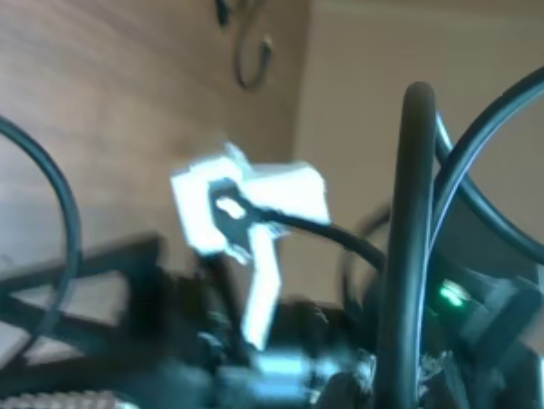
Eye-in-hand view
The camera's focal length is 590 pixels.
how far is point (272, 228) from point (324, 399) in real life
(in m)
0.156
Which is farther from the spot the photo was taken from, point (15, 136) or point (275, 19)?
point (275, 19)
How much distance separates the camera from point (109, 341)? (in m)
0.289
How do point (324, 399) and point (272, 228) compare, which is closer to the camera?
point (324, 399)
